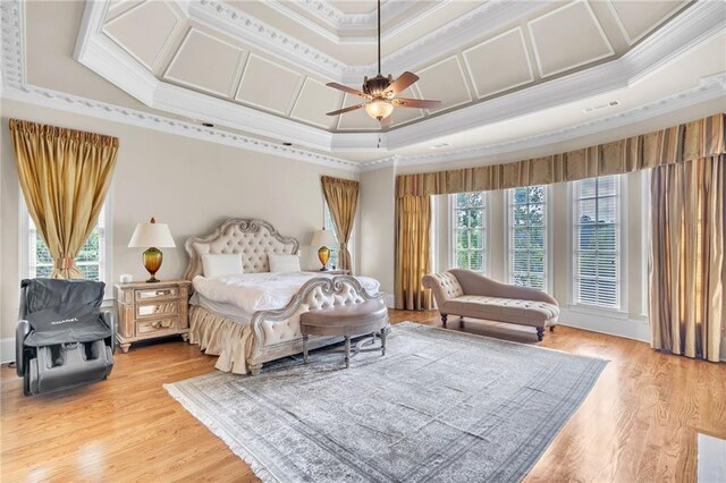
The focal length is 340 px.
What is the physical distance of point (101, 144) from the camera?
4207 mm

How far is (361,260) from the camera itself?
7.56 meters

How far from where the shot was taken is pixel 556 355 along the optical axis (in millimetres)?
4008

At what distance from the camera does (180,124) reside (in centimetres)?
489

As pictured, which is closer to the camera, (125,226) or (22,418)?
(22,418)

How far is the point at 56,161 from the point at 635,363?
6932 mm

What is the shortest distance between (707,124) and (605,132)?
118 cm

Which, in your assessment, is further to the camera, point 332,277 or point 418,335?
point 418,335

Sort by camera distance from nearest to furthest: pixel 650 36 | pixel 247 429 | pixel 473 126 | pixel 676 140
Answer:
pixel 247 429 < pixel 650 36 < pixel 676 140 < pixel 473 126

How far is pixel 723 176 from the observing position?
375 centimetres

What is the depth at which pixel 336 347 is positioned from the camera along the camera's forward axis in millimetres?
4305

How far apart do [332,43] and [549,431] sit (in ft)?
15.5

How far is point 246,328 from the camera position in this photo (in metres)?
3.54

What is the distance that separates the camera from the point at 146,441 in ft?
7.54

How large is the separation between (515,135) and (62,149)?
20.2ft

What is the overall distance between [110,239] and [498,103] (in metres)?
5.51

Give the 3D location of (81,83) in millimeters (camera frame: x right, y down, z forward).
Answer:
(-3075, -1726, 3705)

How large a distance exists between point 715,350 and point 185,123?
7.20 metres

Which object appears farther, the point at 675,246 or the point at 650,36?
the point at 675,246

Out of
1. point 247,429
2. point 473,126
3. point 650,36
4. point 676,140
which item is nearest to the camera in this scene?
point 247,429

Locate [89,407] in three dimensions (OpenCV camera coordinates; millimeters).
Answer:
(-2221, 1347, 2754)

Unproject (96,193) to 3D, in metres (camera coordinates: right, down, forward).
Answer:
(-3.26, -0.59, 4.16)

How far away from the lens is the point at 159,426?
2480 mm
